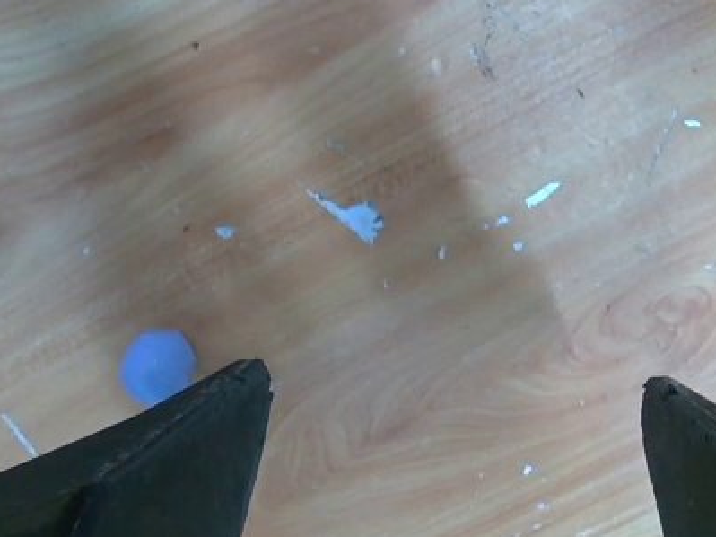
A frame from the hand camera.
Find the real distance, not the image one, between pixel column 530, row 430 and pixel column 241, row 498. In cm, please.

8.3

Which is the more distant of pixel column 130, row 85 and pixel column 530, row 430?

pixel column 530, row 430

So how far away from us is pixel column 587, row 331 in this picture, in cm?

17.2

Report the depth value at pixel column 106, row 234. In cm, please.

15.3

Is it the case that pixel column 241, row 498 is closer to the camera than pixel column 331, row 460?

Yep

